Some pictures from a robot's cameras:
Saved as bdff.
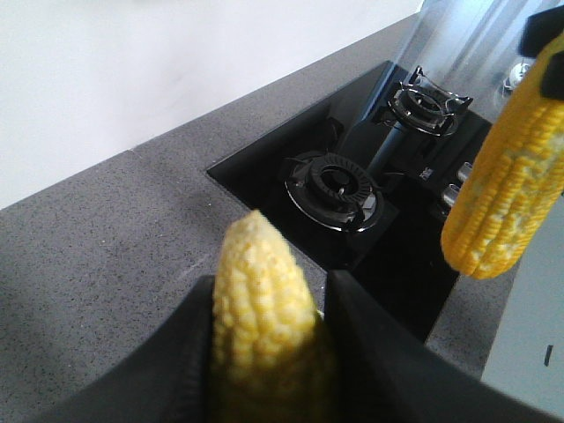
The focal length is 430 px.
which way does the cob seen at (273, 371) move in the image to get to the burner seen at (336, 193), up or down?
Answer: up
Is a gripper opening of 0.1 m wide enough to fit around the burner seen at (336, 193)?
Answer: No.
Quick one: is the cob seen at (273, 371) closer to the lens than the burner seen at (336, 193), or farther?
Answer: closer
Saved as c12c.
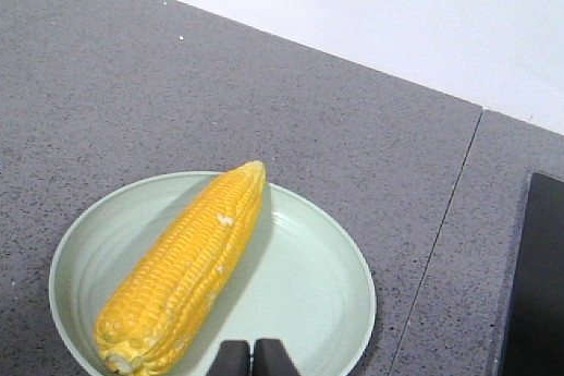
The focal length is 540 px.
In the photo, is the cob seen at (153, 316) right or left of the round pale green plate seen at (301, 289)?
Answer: left
